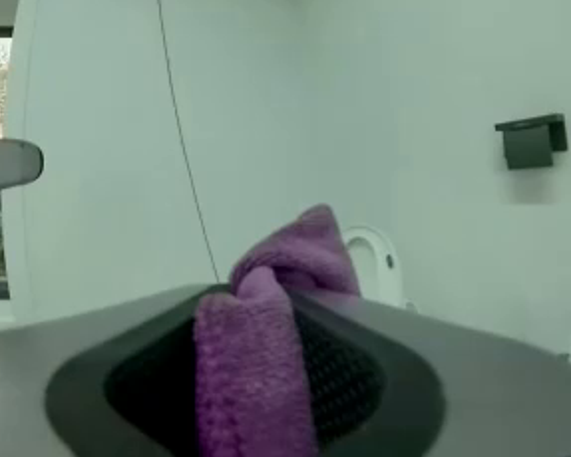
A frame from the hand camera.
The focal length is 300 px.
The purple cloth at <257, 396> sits 8.1 cm from the camera.
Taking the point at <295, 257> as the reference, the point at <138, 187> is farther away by 110.6 cm.
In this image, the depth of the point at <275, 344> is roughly 8.7 cm.
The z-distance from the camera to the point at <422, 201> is 114.5 cm.
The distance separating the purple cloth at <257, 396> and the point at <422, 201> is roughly 119.9 cm.
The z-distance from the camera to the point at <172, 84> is 122.4 cm.
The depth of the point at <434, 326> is 8.8 cm.
